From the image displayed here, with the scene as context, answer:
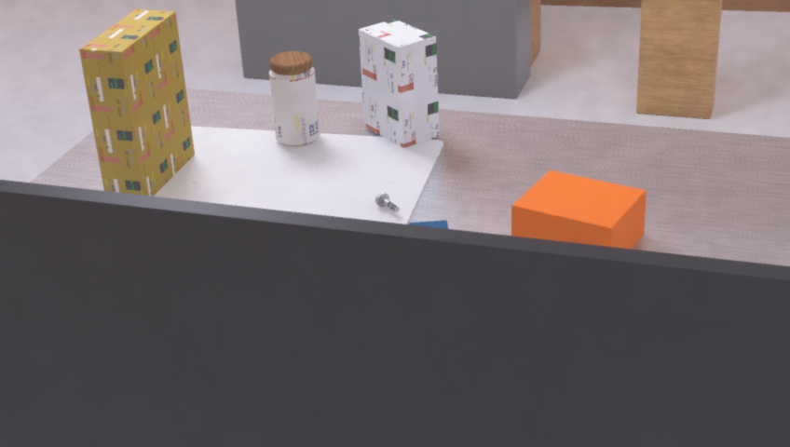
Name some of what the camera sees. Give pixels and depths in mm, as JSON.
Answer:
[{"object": "box", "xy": [400, 82], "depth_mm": 1751}, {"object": "jar", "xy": [293, 99], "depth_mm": 1778}]

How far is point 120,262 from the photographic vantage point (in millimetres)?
1078

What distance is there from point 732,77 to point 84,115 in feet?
6.219

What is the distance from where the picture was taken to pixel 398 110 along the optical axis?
1778mm

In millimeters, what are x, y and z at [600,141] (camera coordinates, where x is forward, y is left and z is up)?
(1796, -294, 118)

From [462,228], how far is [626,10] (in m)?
2.823

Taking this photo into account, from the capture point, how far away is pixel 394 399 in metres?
1.057

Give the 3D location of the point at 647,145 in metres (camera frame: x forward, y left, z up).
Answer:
(1.775, -0.358, 0.110)

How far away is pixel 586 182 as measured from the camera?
154.7 centimetres

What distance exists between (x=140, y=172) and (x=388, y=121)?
0.369 meters

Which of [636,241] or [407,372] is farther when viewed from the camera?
[636,241]

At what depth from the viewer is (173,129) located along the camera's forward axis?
1739 mm

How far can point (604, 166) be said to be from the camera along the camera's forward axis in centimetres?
172.4

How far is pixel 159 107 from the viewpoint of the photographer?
1.693 m

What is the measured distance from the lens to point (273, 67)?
1.770 meters

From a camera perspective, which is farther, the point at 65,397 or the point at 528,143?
the point at 528,143

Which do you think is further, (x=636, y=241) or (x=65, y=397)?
(x=636, y=241)

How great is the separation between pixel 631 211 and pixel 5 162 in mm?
2326
